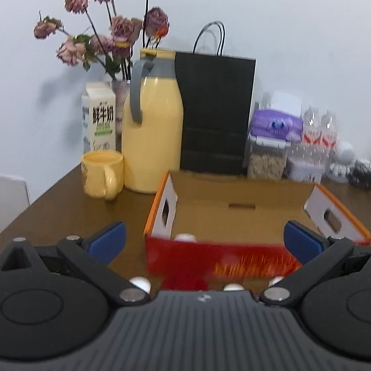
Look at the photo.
Input: I'm curious how wide the yellow thermos jug located at (x=154, y=139) is. Give it in millimetres.
Output: 133 mm
Input: Looking at this photo, is the open cardboard box located at (x=241, y=215) or the black paper bag located at (x=216, y=113) farther from where the picture was taken?
Output: the black paper bag
Input: dist the open cardboard box located at (x=241, y=215) to the brown table located at (x=68, y=205), in millimetres?
Output: 352 mm
Input: Camera-to-yellow mug located at (x=103, y=177) range, in millimetres?
Output: 474 mm
